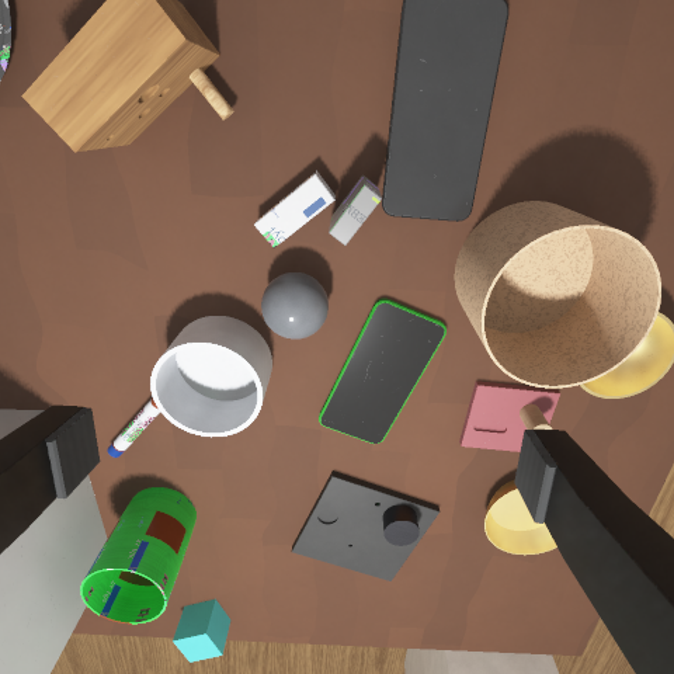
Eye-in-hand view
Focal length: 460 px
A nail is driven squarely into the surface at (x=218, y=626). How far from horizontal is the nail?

Around 0 degrees

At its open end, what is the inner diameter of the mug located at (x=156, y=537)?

Around 77 mm

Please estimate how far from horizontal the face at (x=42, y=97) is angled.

Around 0 degrees

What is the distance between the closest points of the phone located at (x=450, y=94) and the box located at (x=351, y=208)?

Around 4 mm

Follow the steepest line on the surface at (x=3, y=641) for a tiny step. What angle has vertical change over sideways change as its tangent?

Around 90 degrees

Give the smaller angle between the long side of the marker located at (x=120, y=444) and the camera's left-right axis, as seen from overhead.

Around 48 degrees

